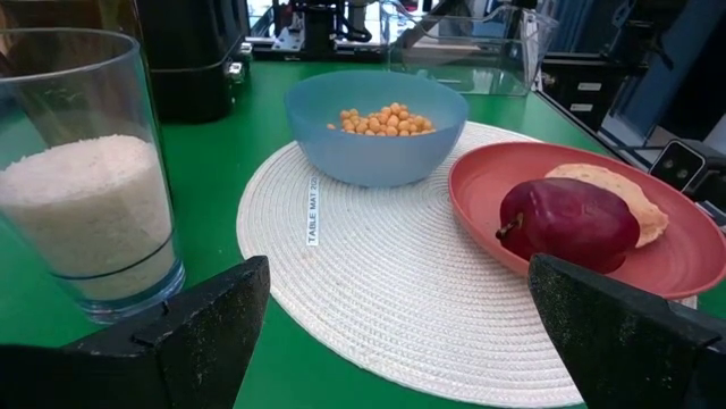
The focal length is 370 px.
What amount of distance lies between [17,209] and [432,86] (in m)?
0.35

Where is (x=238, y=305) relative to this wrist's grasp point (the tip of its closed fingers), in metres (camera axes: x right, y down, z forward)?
(-0.040, 0.004, -0.024)

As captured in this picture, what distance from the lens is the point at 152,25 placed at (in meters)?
0.38

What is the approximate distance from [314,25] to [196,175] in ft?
1.41

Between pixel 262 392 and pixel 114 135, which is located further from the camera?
pixel 262 392

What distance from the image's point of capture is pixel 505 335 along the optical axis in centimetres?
22.4

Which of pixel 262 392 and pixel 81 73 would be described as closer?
pixel 81 73

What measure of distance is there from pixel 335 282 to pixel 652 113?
285.5 centimetres

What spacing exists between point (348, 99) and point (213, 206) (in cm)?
19.5

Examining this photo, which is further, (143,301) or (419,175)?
(419,175)

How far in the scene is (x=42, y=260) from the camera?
18.5 centimetres

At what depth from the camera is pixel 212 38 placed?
417 millimetres

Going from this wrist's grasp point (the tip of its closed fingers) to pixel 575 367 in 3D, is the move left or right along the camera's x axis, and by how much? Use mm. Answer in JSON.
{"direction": "right", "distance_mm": 40}

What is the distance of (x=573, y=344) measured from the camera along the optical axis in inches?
3.42

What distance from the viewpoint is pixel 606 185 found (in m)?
0.32

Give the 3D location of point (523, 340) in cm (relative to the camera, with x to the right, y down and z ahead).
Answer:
(9.6, 8.0, 22.2)

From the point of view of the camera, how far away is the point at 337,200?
32.8 centimetres

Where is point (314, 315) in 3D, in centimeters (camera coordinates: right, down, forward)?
(-3.3, 6.8, 23.1)

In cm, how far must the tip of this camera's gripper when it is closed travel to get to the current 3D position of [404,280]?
15.2

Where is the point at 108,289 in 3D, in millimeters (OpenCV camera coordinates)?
(-140, 44, 197)

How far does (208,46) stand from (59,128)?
313 mm

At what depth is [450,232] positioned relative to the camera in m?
0.30

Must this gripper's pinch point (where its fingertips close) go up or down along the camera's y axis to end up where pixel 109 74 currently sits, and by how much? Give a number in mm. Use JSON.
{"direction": "up", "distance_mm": 74}

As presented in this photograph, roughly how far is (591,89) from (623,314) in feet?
2.79

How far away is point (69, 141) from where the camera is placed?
14.9cm

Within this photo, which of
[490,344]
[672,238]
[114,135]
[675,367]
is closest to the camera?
[675,367]

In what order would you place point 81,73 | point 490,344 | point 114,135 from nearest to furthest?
point 81,73
point 114,135
point 490,344
